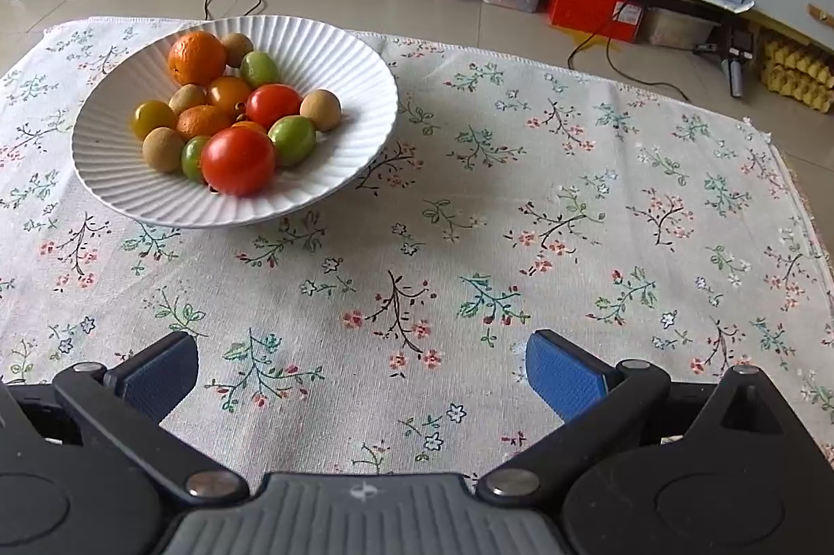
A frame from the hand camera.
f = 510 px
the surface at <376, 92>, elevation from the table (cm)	3.8
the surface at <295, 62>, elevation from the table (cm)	2.5
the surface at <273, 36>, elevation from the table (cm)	3.4
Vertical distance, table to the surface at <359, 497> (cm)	16.9
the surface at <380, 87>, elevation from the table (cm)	4.0
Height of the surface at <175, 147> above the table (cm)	3.5
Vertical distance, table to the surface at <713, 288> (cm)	0.0
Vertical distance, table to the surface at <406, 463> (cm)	0.0
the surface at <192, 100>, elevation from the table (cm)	3.3
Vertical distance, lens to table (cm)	23.2
